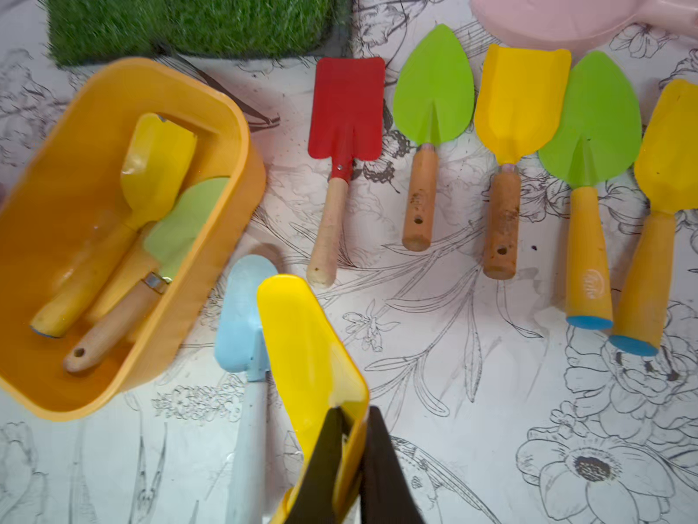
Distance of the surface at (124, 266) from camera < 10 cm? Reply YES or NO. NO.
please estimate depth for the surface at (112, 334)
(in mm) Around 238 mm.
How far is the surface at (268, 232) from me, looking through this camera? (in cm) Around 27.0 cm.
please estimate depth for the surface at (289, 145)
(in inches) Around 11.1 in.
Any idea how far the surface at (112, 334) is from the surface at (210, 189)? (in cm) Around 13.6 cm.
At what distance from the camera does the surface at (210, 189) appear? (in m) Around 0.274 m.
